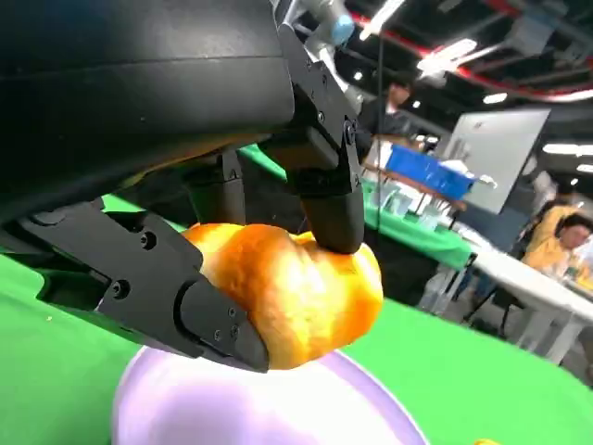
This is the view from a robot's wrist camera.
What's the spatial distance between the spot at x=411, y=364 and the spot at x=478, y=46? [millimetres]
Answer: Approx. 5796 millimetres
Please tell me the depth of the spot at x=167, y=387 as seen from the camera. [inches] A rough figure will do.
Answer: Approx. 9 inches
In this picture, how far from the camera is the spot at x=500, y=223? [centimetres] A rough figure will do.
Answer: Approx. 160 centimetres
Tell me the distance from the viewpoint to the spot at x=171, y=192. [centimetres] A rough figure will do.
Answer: Approx. 87 centimetres
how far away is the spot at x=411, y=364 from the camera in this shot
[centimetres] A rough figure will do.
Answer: Approx. 39 centimetres
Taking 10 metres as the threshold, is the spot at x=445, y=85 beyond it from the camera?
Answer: No
